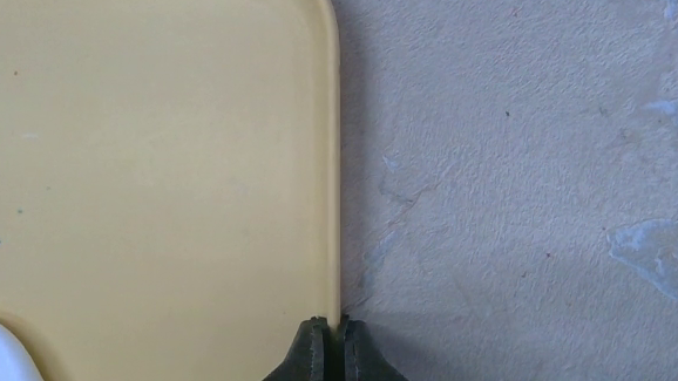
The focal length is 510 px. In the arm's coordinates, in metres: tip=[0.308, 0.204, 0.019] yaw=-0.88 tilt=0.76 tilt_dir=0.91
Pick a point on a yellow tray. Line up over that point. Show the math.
Yellow tray: at (87, 94)
Where the gripper would land: (341, 316)
Gap right in the image ≈ -0.080 m
Gap up in the image ≈ 0.068 m
Image right, in the arm's axes = (cos(yaw), sin(yaw)) = (cos(-0.88), sin(-0.88)) = (0.637, -0.771)
Image up, in the arm's axes = (-sin(yaw), cos(yaw)) = (0.771, 0.637)
Move = gap right × image right + gap up × image up = -0.080 × (0.637, -0.771) + 0.068 × (0.771, 0.637) = (0.001, 0.105) m
Goal = tip + move = (0.308, 0.204) + (0.001, 0.105) = (0.309, 0.309) m
Length of the move = √(0.001² + 0.105²) = 0.105 m
Lined up to begin with (within 0.02 m)? 0.105 ≥ 0.02, so no
